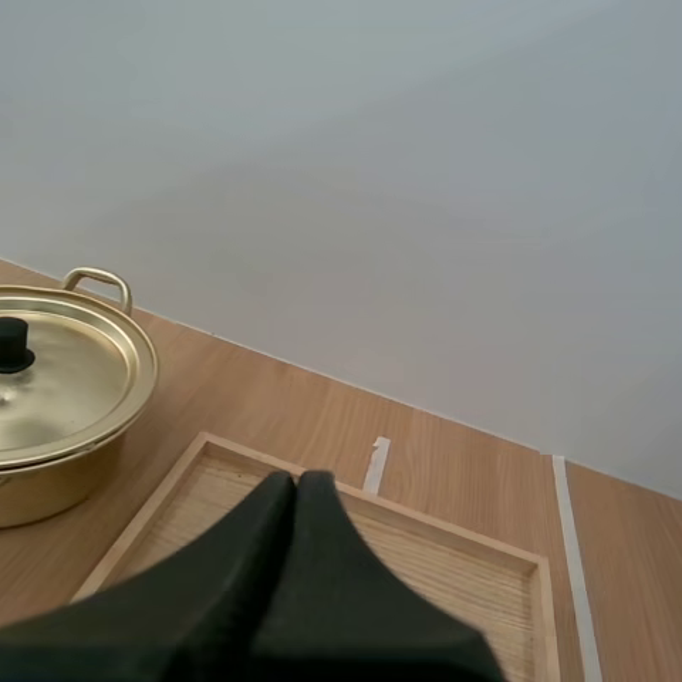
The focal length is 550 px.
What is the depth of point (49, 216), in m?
0.510
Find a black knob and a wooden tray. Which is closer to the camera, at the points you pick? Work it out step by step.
Black knob: at (6, 355), depth ≈ 31.3 cm
Wooden tray: at (479, 578), depth ≈ 36.9 cm
Comparison: 31.3 < 36.9
Closer: black knob
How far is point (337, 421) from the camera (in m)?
0.480
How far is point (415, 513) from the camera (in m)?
0.382
